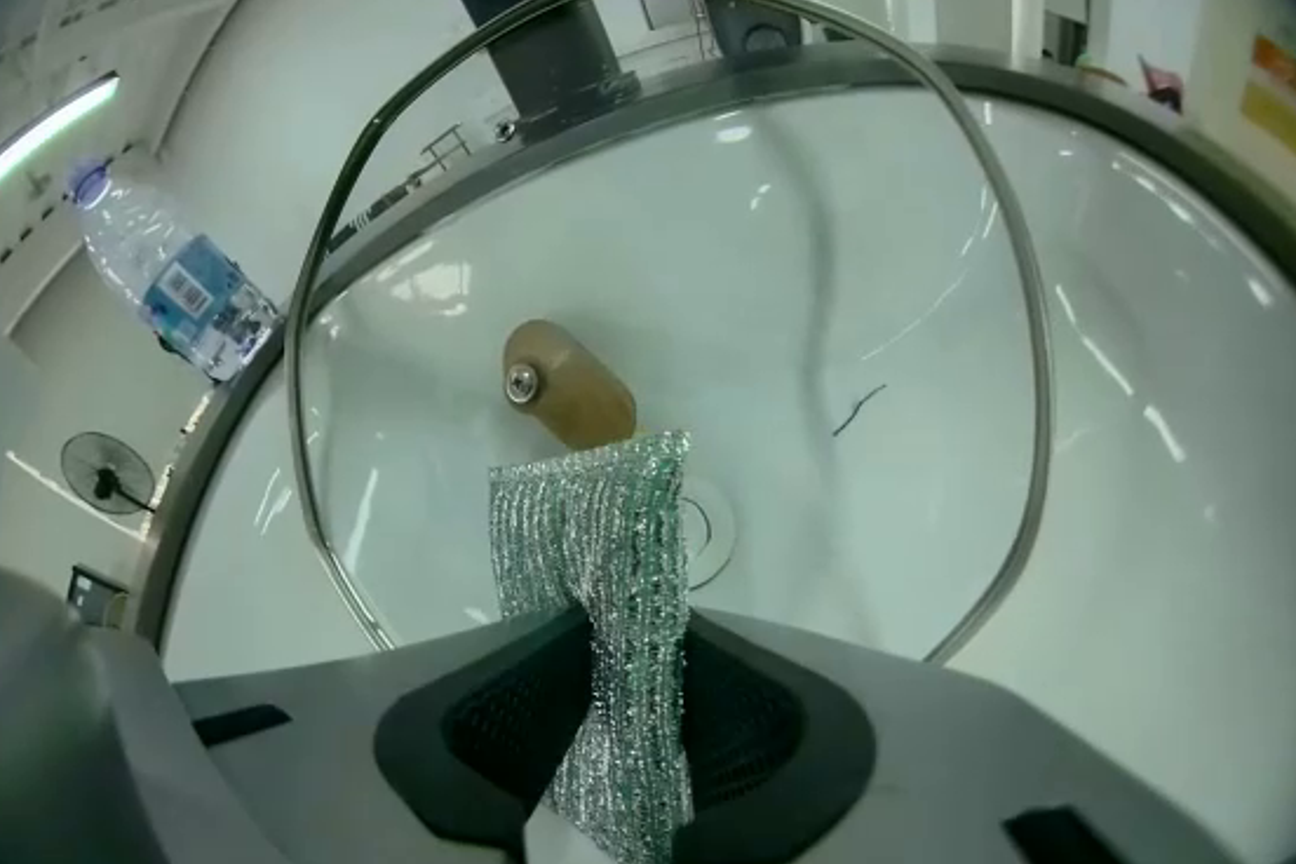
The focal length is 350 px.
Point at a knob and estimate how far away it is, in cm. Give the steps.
Pixel: (571, 383)
Edges: (539, 422), (594, 358)
Size in pixels = sqrt((594 - 539)**2 + (422 - 358)**2) = 84 px
True size ~ 3.3 cm
Depth = focal length * true size / size in pixels = 350 * 3.3 / 84 = 13.8 cm
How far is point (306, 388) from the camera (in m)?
0.169
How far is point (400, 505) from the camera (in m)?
0.185
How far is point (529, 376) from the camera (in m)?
0.124
